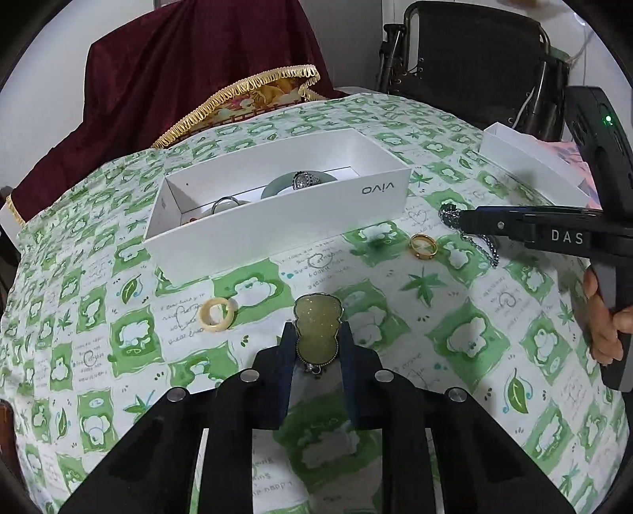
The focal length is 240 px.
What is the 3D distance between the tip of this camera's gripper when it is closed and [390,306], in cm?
4.5

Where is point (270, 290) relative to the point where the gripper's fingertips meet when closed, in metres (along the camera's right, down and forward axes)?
(-0.029, -0.022, 0.016)

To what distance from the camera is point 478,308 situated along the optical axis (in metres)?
0.129

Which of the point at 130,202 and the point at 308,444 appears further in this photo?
the point at 130,202

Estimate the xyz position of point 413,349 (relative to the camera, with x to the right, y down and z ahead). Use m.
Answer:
(0.051, 0.043, 0.118)

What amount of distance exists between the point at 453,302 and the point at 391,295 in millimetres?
41

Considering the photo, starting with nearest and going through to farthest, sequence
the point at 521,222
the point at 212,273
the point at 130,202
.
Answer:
the point at 521,222 → the point at 212,273 → the point at 130,202

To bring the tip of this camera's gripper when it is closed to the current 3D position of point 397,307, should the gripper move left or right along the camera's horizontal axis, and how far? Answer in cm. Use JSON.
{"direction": "right", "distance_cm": 4.7}

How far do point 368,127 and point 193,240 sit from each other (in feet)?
0.999

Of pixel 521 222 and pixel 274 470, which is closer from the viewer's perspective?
pixel 274 470

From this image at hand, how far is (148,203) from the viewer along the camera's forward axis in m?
0.223

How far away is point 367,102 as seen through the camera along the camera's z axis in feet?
1.385

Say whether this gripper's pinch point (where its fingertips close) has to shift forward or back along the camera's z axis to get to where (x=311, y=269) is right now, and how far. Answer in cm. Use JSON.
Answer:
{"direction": "forward", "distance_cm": 2.4}

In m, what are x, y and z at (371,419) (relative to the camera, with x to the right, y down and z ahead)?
(0.016, 0.046, 0.062)

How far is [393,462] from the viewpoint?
42mm

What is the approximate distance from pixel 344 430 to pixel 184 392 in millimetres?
73

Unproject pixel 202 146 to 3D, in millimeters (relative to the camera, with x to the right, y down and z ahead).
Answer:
(-179, -190, 314)

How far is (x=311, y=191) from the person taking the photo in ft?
0.455

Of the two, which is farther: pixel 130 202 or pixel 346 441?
pixel 130 202

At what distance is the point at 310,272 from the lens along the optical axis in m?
0.153

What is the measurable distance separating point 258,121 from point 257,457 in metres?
0.443

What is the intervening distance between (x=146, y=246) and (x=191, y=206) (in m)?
0.098

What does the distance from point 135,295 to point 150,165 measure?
0.944 feet

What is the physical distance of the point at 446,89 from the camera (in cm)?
49.6

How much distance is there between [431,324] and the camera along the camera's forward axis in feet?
0.414

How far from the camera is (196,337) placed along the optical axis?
0.127 meters

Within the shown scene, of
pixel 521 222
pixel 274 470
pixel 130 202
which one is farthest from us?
pixel 130 202
